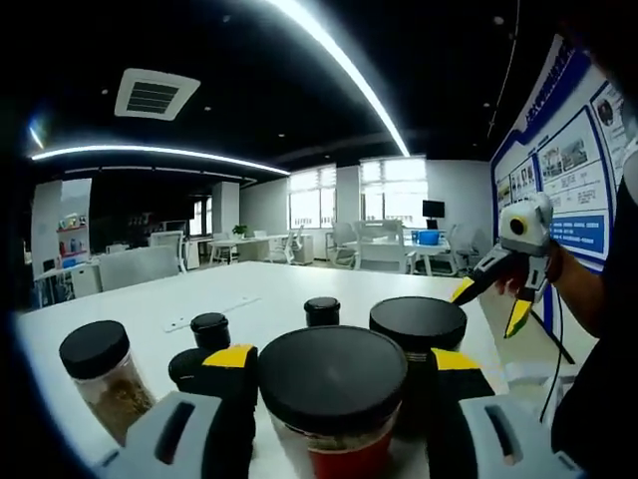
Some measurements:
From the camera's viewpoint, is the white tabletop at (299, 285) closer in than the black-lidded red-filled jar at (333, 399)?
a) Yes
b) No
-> b
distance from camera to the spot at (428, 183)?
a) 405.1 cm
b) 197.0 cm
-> a
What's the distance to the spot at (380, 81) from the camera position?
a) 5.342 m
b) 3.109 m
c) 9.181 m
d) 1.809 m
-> d
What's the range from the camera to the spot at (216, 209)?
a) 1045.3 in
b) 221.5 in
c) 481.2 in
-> b
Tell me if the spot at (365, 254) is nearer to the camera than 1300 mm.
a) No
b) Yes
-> a
